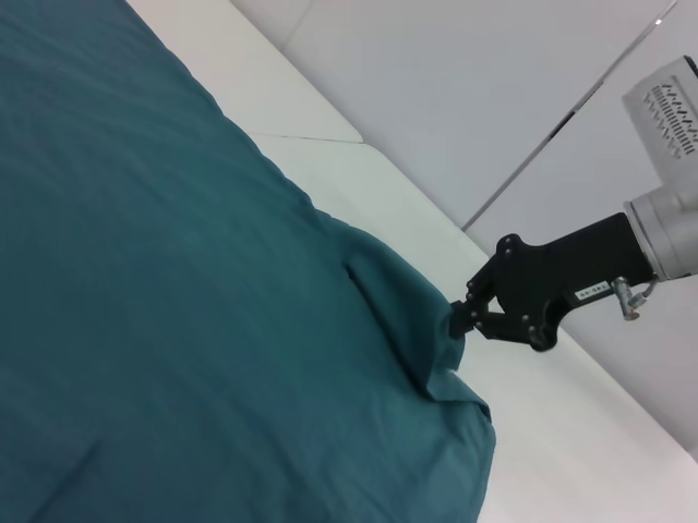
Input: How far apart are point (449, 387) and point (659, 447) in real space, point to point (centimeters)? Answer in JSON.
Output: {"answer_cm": 35.7}
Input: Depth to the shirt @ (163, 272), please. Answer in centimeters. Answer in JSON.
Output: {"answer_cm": 40.7}
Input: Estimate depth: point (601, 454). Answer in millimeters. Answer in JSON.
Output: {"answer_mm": 619}
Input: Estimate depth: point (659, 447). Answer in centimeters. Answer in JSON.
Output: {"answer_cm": 73.1}
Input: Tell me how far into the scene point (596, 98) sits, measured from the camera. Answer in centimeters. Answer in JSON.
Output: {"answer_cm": 76.8}
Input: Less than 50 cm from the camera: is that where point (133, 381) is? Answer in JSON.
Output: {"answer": true}
